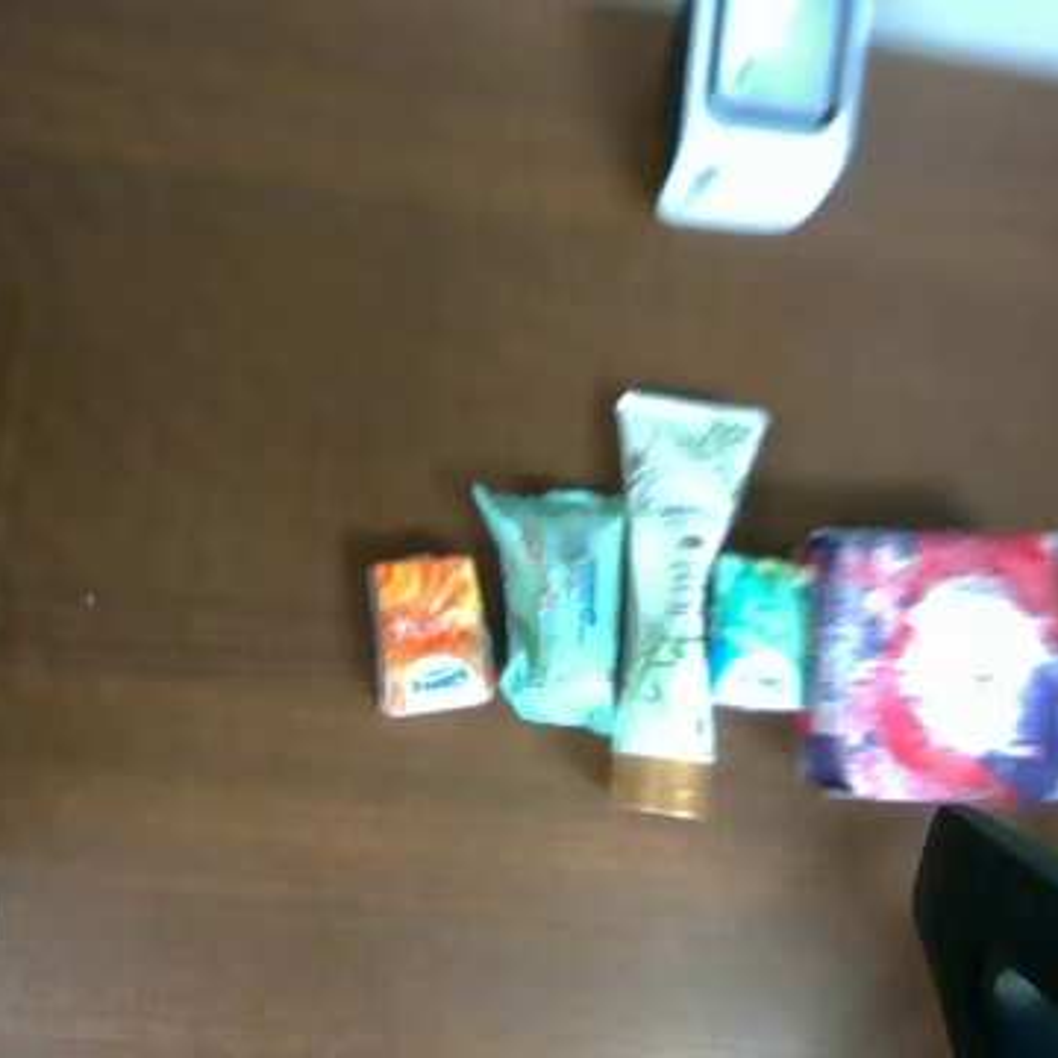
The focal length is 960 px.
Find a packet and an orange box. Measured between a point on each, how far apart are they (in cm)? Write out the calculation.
Packet: at (559, 527), depth ≈ 47.7 cm
Orange box: at (430, 612), depth ≈ 47.1 cm
Offset in the image plane ≈ 7.7 cm
Depth offset = 47.7 - 47.1 = 0.6 cm
Straight-line distance = sqrt(offset in the image plane^2 + depth offset^2) = sqrt(7.7^2 + 0.6^2) = 7.7 cm
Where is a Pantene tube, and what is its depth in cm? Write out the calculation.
Pixel: (692, 439)
Edges: (636, 806), (694, 402)
Apparent size = sqrt((694 - 636)^2 + (806 - 402)^2) = 408 px
Actual size ≈ 21.2 cm
Depth = focal length * actual size / apparent size = 960 * 21.2 / 408 = 49.9 cm
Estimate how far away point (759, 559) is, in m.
0.495
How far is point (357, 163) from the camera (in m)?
0.536
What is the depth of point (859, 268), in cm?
56.0
